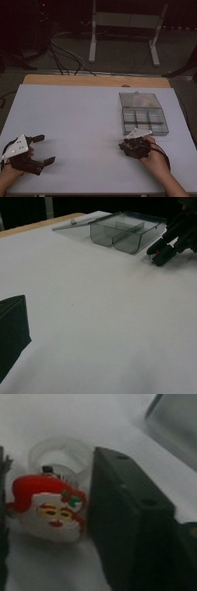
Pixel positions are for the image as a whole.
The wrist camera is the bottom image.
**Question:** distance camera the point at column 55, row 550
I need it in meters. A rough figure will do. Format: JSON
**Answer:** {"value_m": 0.11}

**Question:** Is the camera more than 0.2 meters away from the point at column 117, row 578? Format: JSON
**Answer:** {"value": false}

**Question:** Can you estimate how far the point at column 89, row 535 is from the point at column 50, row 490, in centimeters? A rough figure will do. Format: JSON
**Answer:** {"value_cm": 4}

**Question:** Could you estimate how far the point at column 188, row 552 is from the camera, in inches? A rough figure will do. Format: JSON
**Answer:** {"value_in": 3}

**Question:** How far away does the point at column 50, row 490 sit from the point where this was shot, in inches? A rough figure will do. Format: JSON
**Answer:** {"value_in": 3}

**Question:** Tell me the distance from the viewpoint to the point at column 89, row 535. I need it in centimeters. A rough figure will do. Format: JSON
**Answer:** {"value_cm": 11}

